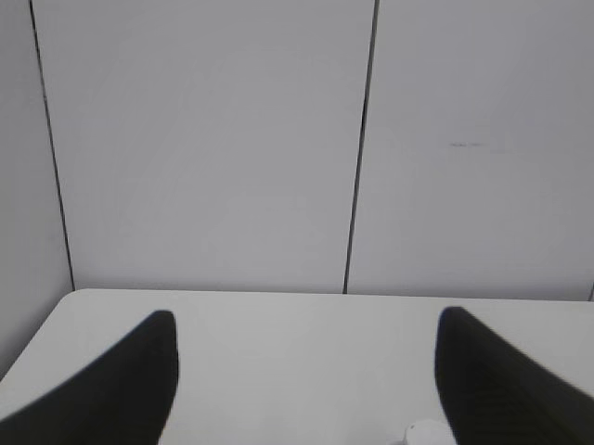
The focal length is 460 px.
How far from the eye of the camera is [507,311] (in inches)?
24.53

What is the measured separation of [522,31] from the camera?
53.4cm

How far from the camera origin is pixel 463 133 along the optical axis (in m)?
0.581

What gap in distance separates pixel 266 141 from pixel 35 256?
320 millimetres

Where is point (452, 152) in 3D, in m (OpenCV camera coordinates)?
(0.200, -0.071, 0.591)

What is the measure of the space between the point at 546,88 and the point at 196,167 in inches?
17.52

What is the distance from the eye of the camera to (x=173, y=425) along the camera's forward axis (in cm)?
43.2

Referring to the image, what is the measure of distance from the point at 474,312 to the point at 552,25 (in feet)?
1.206

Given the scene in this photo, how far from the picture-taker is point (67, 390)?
8.2 cm

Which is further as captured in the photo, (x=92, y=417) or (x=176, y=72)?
(x=176, y=72)

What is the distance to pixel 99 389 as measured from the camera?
82mm

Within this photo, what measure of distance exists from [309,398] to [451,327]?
0.399 meters

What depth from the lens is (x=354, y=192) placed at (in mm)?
609

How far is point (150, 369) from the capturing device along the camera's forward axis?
0.100 metres

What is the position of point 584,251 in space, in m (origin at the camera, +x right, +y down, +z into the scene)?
(0.407, 0.063, 0.654)

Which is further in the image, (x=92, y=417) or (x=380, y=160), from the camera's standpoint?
(x=380, y=160)

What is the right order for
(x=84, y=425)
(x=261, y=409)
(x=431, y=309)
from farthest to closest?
(x=431, y=309) → (x=261, y=409) → (x=84, y=425)
